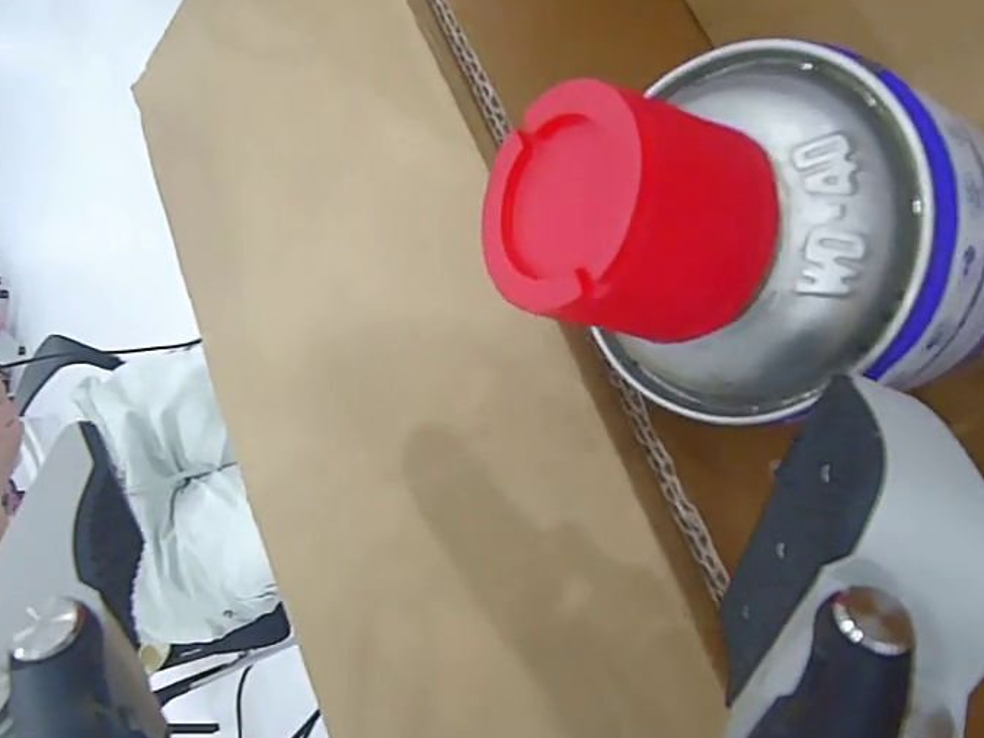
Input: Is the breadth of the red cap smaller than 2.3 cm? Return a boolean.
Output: false
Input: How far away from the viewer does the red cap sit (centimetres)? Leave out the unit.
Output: 8.9
